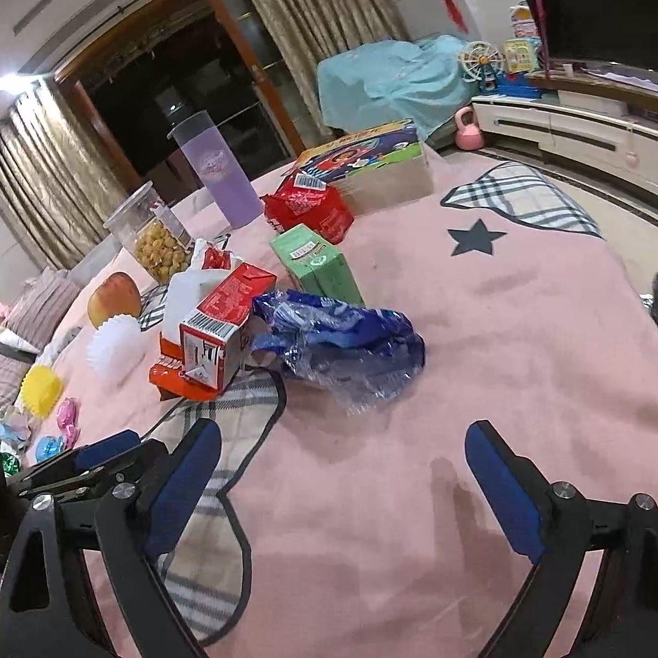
Scanning the photo from top to bottom, which of the purple bottle at (207, 150) or the apple would you reach last? -> the apple
Say someone nudges the purple bottle at (207, 150) straight toward the middle of the picture. Would it slide right or left? -> right
Reading the photo row by row from the bottom, which of the apple or the purple bottle at (207, 150) would you reach first? -> the apple
